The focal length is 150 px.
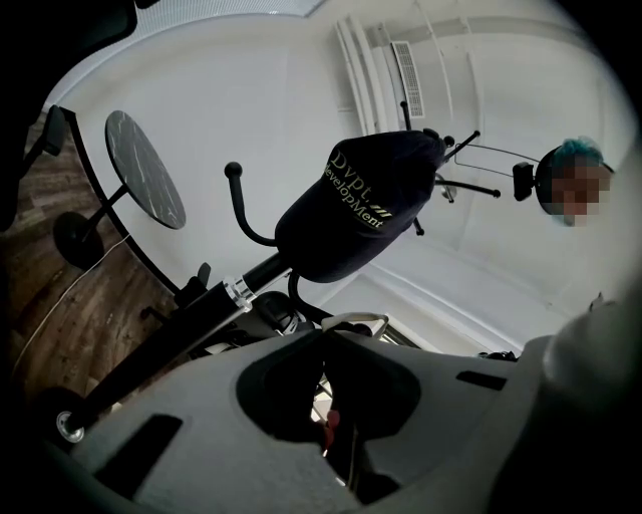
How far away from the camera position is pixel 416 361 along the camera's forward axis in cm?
5.8

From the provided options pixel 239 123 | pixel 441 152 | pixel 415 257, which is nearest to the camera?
pixel 441 152

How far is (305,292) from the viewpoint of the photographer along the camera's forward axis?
6.256 feet

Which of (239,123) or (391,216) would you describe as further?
(239,123)

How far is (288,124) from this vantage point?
119.6 centimetres

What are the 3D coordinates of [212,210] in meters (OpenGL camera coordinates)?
(-0.965, 0.404, -1.138)

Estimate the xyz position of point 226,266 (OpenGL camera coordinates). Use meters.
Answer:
(-0.984, -0.107, -1.411)

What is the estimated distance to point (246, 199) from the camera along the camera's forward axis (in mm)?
1277

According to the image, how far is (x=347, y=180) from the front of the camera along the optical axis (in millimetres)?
128

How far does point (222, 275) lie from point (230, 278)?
1565 millimetres

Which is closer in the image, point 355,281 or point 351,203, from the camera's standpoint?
point 351,203

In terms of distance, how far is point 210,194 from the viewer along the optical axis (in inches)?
42.37

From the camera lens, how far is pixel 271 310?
0.705 m

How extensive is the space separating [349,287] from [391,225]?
192.0 cm

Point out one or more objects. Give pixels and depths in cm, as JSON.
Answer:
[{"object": "navy cap", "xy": [361, 201], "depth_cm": 12.5}]

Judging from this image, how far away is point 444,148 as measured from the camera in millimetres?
113

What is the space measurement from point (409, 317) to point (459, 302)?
0.588 metres

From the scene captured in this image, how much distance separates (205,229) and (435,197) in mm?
2745
